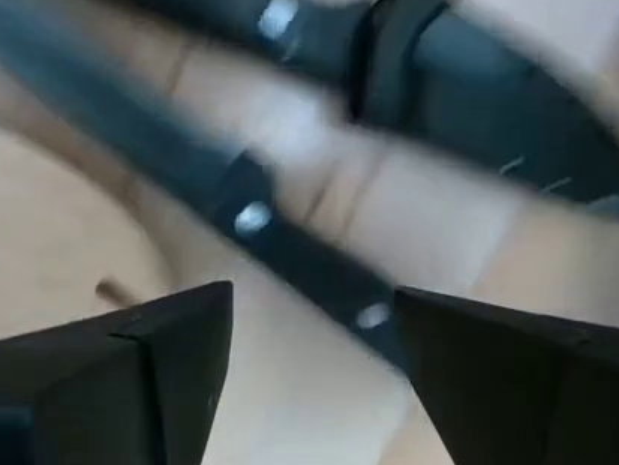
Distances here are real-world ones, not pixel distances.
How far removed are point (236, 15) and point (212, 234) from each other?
1.95 inches

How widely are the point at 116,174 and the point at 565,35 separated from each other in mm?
121

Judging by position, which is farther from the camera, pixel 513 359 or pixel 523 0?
pixel 523 0

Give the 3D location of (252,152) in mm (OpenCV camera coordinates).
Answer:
(-14, -19, 115)

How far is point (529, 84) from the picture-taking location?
0.117 m

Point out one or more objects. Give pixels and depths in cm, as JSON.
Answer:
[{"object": "black-handled knife", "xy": [290, 242], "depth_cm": 11.3}]

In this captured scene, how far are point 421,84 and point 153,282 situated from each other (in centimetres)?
7.7

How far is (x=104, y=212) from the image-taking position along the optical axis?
108 mm

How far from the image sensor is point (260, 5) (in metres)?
0.097

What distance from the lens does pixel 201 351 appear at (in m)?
0.078

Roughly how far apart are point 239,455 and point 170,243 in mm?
63

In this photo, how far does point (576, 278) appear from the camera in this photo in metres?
0.152

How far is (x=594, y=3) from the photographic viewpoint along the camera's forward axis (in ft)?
0.432

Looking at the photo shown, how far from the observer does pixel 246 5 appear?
0.313ft

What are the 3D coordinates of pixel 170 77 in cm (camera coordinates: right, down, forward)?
(-3.1, -3.5, 10.6)

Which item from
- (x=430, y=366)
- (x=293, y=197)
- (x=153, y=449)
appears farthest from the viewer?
(x=293, y=197)

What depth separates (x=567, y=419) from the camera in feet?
0.202

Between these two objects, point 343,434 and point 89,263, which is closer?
point 89,263
